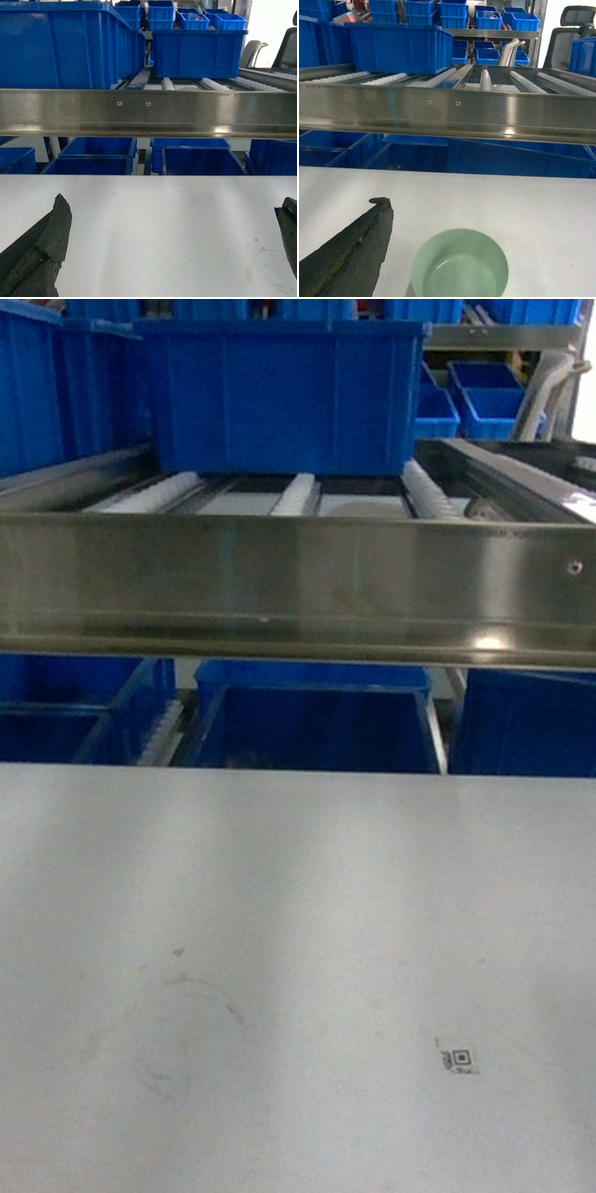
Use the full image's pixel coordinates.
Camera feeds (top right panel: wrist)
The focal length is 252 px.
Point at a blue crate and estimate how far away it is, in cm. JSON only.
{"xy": [398, 50], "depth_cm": 92.4}
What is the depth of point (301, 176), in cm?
52.9
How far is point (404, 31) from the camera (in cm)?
89.3
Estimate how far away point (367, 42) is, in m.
0.915
